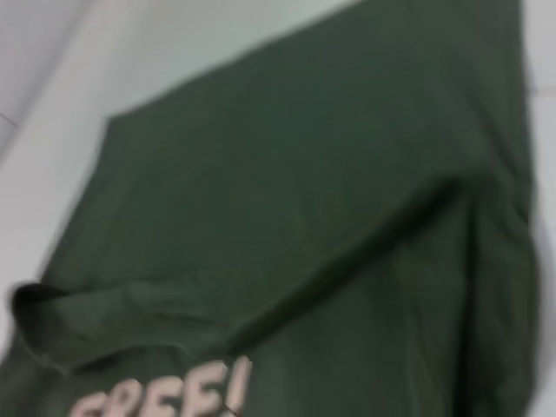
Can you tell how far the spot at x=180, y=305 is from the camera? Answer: I'd estimate 17.3 inches.
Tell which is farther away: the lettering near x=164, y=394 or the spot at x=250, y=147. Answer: Farther: the spot at x=250, y=147
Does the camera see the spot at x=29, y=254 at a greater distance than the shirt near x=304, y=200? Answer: Yes.
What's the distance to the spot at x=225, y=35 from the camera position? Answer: About 26.0 inches from the camera.
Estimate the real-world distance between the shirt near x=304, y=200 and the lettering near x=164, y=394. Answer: Around 7.1 inches, point to point.
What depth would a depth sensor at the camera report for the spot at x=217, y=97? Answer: I'd say 23.2 inches.
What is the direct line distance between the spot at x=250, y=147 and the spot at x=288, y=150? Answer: I get 2.1 inches.
